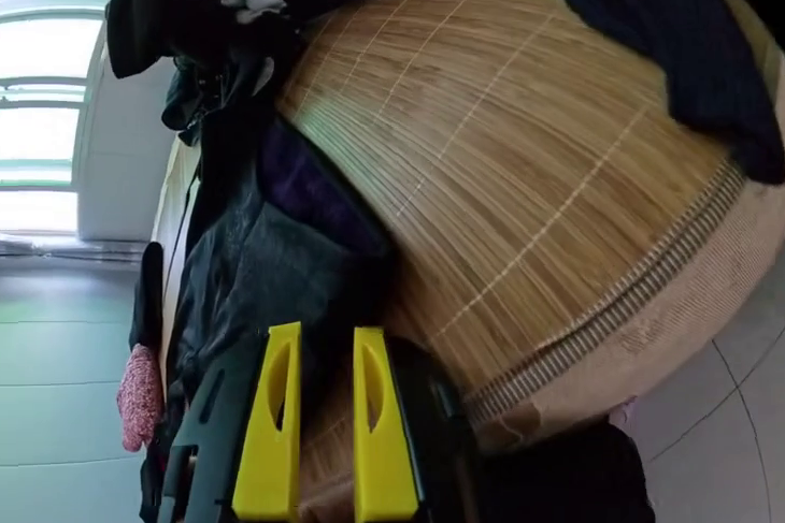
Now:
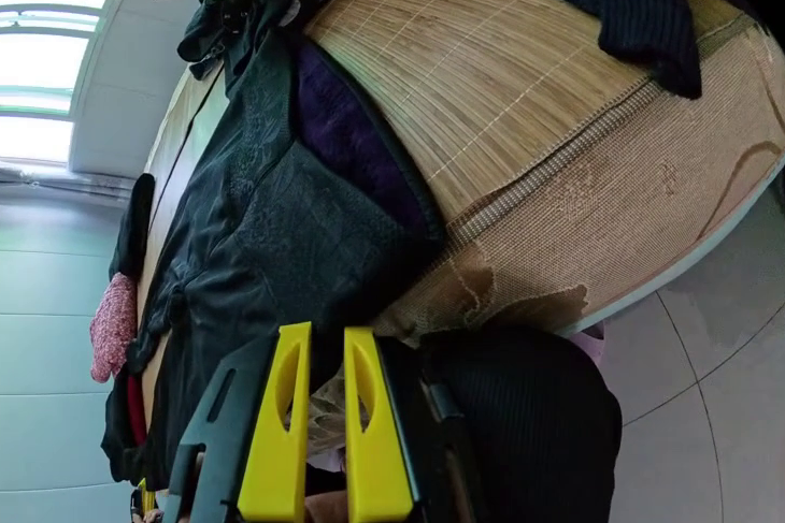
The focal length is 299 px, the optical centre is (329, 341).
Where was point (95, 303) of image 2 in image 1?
[119, 373]
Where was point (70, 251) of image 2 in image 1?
[90, 319]
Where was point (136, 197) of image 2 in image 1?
[145, 267]
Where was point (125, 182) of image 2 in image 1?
[135, 246]
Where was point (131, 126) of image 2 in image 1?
[134, 191]
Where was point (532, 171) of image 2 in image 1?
[595, 315]
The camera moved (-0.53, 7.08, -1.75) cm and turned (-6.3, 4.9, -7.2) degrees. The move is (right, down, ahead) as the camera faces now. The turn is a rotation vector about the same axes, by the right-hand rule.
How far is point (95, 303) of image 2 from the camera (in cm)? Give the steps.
In image 1: (119, 373)
Lens distortion: too large to triangulate
Depth by eye ≈ 175.5 cm
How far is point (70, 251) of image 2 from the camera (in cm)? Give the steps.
In image 1: (90, 319)
Lens distortion: too large to triangulate
Depth by eye ≈ 175.4 cm
